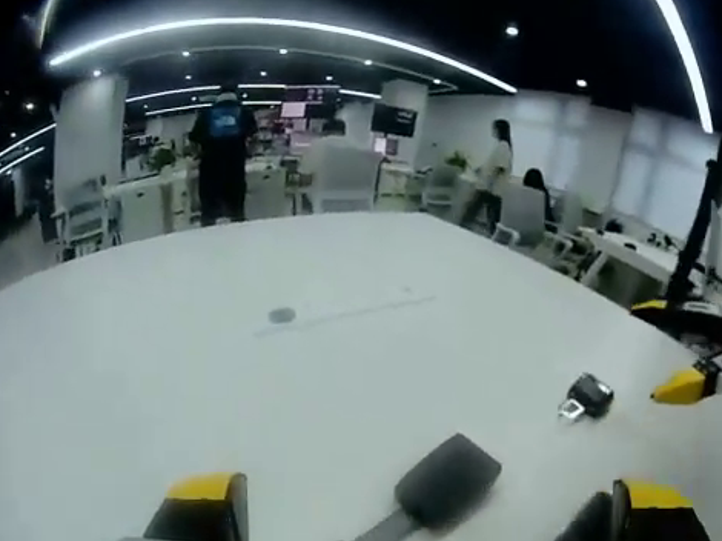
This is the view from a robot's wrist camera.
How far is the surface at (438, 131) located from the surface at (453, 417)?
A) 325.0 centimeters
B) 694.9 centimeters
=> B)
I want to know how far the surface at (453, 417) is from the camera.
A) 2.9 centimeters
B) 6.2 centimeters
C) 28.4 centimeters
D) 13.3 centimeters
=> C)
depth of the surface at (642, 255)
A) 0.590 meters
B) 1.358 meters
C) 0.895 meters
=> B)
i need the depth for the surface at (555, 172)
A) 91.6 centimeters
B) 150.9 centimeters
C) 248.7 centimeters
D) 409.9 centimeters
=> D)
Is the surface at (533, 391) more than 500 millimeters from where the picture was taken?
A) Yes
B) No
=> B)
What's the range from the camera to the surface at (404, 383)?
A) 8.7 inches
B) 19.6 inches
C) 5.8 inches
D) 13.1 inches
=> D)
